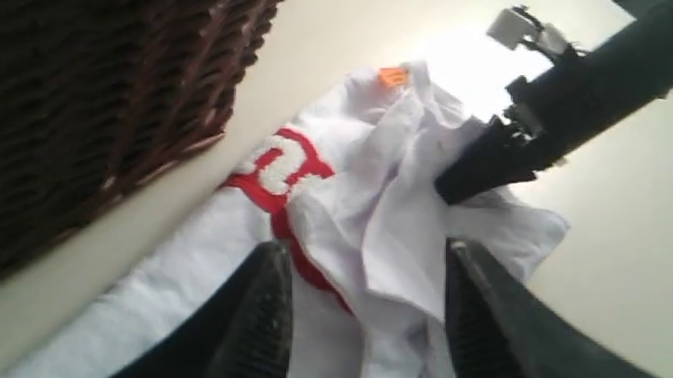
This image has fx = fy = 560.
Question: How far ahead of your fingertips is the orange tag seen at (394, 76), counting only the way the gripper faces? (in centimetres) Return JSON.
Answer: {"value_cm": 34.1}

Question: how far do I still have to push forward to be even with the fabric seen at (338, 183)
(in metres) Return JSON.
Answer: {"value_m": 0.230}

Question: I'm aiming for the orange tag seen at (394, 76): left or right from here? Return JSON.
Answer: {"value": "right"}

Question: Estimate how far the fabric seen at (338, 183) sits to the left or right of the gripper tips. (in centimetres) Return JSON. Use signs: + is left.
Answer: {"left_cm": 1.6}

